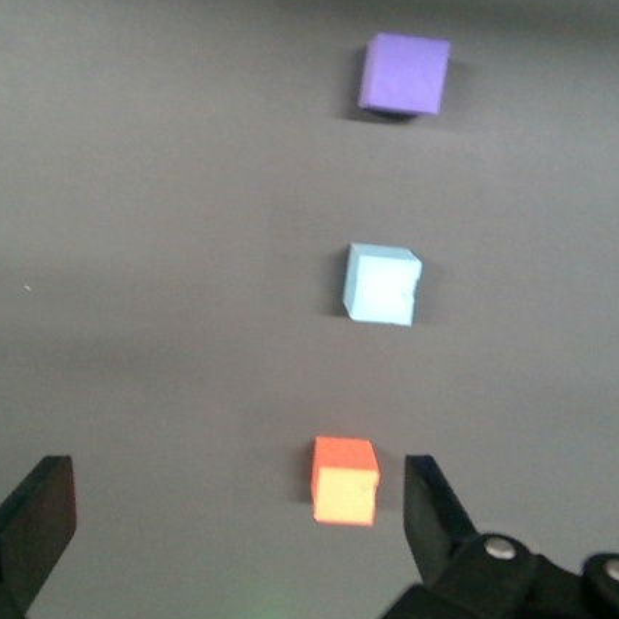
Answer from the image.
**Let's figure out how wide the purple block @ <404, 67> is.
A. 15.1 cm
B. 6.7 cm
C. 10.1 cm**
B.

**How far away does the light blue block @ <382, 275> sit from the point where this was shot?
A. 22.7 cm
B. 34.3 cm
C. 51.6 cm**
C.

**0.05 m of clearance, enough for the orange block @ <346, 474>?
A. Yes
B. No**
B.

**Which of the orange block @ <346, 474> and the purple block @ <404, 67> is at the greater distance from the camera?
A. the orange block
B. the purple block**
A.

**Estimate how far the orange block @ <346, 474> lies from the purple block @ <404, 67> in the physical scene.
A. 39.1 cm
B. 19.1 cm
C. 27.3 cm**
A.

